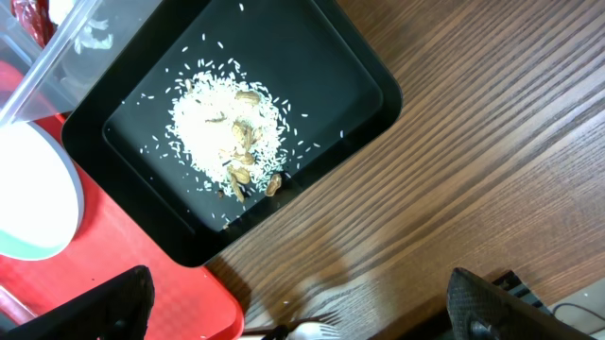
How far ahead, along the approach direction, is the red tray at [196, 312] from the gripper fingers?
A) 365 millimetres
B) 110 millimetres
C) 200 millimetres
C
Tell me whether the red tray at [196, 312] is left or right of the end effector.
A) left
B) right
A
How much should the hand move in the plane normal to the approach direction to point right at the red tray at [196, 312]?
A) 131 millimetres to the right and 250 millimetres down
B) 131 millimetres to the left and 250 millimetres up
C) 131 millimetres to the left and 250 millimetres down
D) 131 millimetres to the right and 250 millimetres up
C
